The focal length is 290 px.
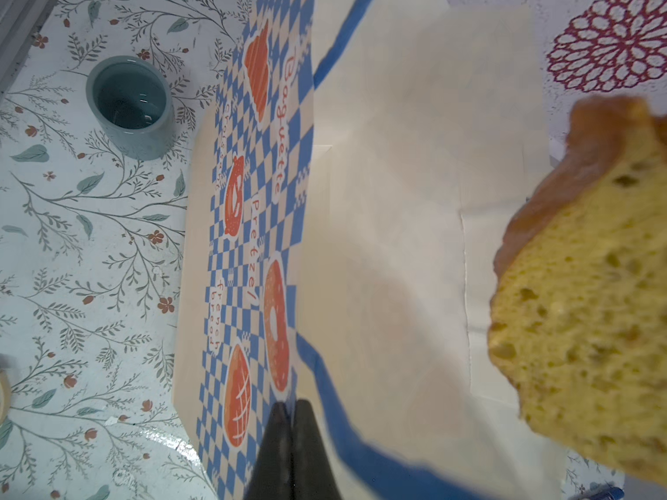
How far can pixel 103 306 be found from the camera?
11.68 inches

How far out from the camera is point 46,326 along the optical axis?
0.273 metres

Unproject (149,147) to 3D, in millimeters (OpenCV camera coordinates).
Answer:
(-205, -107, 299)

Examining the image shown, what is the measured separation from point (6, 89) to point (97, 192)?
0.142 m

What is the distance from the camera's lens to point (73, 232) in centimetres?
29.1

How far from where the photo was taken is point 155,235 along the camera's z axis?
1.071 ft

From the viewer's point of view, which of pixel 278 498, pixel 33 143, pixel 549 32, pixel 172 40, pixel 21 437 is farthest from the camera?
pixel 549 32

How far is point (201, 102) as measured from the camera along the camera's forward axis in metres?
0.366

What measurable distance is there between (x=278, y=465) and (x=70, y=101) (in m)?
0.435

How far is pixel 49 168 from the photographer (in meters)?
0.287

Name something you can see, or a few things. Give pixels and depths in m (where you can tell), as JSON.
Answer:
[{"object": "floral tablecloth", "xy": [57, 263], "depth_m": 0.282}, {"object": "paper bag", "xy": [389, 218]}, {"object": "teal cup", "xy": [131, 107], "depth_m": 0.316}]

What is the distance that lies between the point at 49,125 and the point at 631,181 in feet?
1.509

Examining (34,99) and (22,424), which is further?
(34,99)

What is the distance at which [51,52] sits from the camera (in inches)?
11.81

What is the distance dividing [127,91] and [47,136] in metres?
0.104

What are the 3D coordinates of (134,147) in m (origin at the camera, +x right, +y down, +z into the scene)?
(-0.217, -0.105, 0.291)

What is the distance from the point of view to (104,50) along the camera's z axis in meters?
0.324

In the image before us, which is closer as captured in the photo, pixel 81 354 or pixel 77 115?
pixel 81 354
